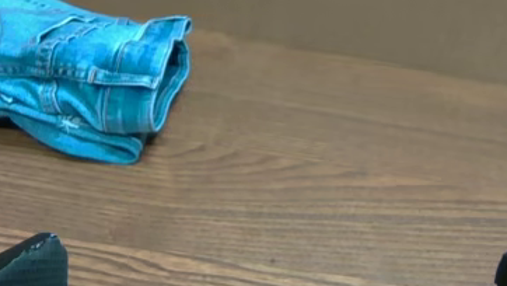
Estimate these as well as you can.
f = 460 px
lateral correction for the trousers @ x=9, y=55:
Left
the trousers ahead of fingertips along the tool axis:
25.8cm
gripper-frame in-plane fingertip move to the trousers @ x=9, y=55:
21.5cm left; 5.2cm down
